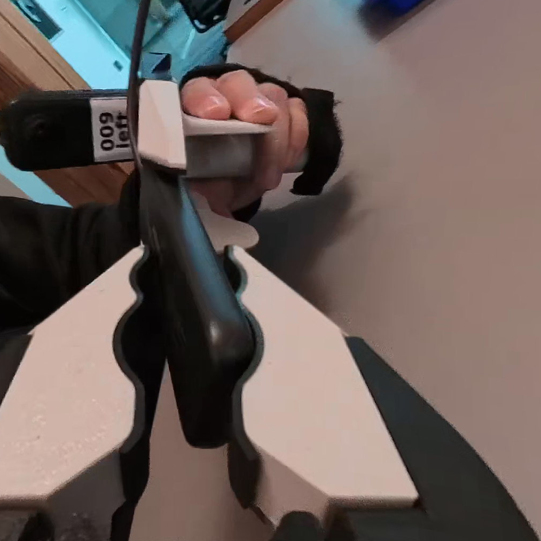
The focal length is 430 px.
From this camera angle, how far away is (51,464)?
0.197ft

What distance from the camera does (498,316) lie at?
0.19m

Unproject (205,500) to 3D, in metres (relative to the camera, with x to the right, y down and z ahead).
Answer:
(-0.035, 0.115, 0.206)

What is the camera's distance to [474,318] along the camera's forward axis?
0.20 metres

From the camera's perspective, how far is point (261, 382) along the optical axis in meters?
0.08

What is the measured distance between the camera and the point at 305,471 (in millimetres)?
67

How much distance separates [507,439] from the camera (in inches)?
6.36

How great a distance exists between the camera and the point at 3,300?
341 millimetres

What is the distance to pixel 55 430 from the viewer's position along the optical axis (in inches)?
2.57

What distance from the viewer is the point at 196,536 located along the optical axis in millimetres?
195

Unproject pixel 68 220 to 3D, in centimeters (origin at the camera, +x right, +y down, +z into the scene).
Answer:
(-21.4, -5.1, 41.8)

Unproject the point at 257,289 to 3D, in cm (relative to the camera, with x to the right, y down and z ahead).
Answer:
(-0.5, 0.5, 10.9)

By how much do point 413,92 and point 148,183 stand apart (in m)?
0.25
